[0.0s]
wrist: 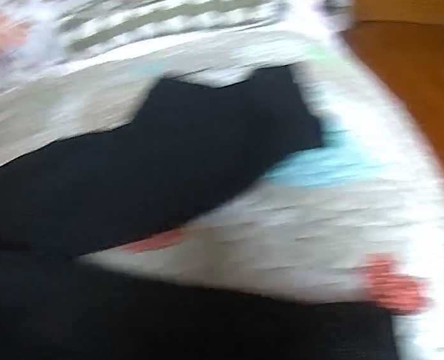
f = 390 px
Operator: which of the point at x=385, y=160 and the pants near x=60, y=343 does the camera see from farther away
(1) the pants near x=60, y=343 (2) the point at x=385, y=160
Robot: 2
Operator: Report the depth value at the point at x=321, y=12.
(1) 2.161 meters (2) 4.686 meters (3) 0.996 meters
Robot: 3
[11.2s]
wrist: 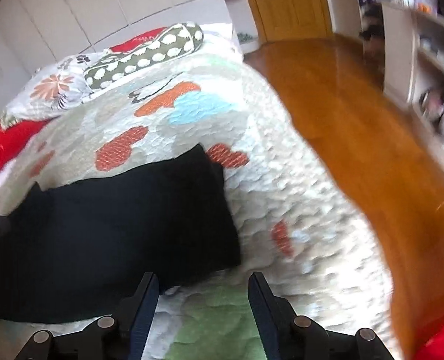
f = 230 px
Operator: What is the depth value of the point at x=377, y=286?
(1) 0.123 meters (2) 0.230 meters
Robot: 1
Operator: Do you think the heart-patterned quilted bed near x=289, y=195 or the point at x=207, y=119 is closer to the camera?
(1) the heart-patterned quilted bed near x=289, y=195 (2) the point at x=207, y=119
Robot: 1
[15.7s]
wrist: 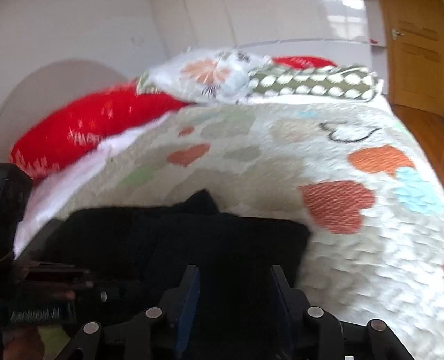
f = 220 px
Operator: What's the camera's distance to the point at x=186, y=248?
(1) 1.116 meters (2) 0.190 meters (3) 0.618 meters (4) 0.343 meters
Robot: 2
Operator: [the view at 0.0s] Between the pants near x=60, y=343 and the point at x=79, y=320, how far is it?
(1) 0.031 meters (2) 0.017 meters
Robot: 2
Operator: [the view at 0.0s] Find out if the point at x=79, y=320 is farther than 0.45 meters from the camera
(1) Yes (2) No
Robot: 2
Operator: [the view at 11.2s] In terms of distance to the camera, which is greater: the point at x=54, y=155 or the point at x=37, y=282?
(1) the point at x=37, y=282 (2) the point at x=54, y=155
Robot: 2
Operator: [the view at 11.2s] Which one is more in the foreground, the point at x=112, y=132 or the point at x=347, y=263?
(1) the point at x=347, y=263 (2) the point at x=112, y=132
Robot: 1
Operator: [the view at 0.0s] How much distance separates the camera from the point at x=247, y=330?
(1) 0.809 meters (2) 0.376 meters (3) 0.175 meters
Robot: 3
